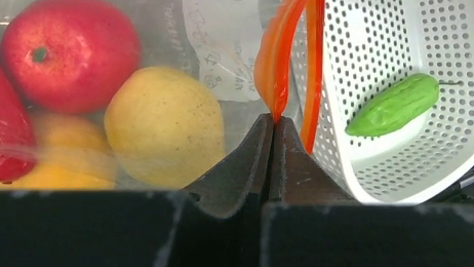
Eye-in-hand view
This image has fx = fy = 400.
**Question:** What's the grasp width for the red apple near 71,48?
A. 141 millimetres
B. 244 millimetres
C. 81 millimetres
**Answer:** C. 81 millimetres

